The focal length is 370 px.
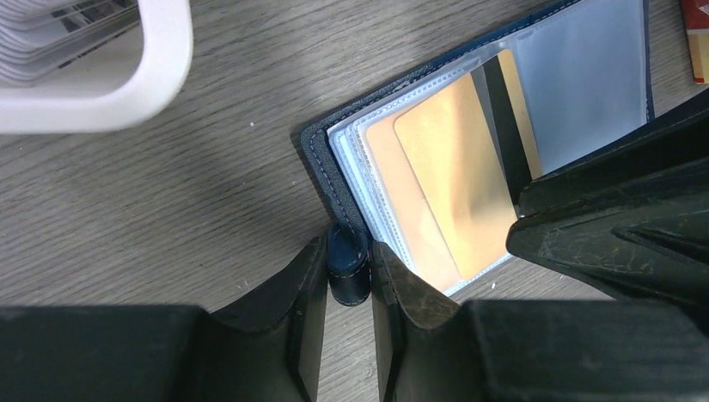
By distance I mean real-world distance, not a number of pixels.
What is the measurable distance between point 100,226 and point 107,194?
12 millimetres

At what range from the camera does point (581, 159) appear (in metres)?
0.141

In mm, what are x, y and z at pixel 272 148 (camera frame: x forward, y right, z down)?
(132, -29, -19)

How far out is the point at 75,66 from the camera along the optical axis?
66 mm

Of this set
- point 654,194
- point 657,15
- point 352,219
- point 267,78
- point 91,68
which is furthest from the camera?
point 657,15

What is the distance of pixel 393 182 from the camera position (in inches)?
5.48

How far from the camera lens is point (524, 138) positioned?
0.154 meters

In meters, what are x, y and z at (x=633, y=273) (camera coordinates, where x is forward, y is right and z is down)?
(0.118, 0.090, 0.023)

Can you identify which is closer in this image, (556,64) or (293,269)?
(293,269)

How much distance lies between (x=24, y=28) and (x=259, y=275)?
106 mm

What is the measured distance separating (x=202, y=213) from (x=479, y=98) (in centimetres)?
11.0

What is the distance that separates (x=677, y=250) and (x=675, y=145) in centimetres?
3.7

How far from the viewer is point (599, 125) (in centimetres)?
16.4

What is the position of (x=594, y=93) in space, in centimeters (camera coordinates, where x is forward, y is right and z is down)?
(15.7, 10.2, -4.6)

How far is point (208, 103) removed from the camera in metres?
0.120

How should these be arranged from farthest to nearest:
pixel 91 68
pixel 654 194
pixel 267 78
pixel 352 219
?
pixel 352 219 → pixel 267 78 → pixel 654 194 → pixel 91 68

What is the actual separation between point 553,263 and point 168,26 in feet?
0.438

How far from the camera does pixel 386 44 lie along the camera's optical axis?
133 mm

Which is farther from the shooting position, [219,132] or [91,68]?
[219,132]

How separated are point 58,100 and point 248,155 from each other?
0.074 m

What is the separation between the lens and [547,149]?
160mm

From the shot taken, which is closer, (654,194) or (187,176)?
(654,194)

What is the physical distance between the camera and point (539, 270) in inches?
8.05
